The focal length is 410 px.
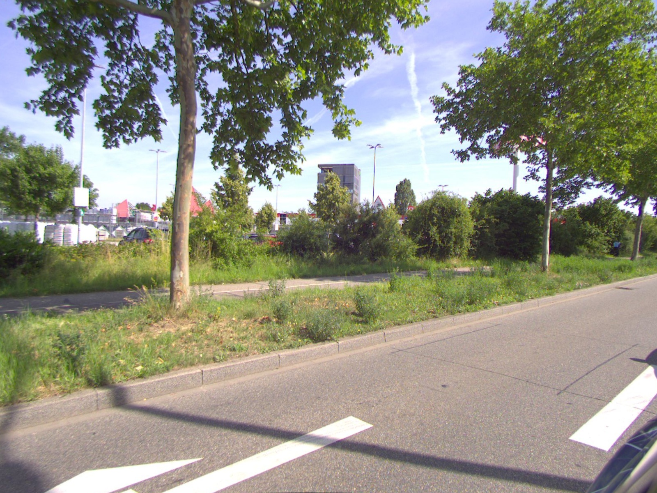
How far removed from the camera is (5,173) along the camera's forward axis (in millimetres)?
26472

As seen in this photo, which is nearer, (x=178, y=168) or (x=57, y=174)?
(x=178, y=168)

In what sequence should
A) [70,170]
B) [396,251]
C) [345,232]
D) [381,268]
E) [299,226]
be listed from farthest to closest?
[70,170]
[396,251]
[345,232]
[381,268]
[299,226]

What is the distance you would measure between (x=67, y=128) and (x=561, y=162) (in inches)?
640

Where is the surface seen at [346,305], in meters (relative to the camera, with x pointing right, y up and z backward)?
(0.34, -1.11, -7.98)

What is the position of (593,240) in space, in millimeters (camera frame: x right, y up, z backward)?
(28290, 681, -44975)

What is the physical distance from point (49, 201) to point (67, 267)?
22.3 m

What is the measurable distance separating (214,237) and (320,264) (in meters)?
5.03

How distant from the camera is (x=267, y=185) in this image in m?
8.88

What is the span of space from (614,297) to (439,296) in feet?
21.0

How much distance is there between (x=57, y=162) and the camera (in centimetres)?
2793

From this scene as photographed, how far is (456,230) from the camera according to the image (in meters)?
22.9

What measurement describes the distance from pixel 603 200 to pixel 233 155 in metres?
49.6

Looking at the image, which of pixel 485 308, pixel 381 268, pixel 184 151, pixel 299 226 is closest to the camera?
pixel 184 151

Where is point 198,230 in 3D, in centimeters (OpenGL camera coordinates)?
(-498, 60, -1543)

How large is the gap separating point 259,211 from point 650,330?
46392 millimetres

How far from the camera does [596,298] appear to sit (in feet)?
38.2

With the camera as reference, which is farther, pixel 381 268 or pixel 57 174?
pixel 57 174

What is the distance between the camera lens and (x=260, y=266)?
1543 centimetres

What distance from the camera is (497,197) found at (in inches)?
1226

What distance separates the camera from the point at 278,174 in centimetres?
880

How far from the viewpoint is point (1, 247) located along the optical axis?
33.8ft

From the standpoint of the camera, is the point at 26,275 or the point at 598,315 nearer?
the point at 598,315
